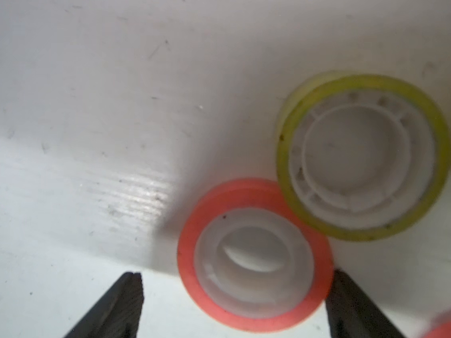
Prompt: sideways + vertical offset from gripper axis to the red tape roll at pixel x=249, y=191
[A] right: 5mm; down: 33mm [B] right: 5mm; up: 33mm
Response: B

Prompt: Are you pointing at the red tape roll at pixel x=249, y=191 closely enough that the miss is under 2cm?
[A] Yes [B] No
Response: B

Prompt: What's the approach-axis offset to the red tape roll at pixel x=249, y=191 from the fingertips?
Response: 7mm

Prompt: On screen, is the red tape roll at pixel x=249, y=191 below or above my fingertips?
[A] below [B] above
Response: B

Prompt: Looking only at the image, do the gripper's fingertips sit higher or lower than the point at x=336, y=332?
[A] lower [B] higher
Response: B

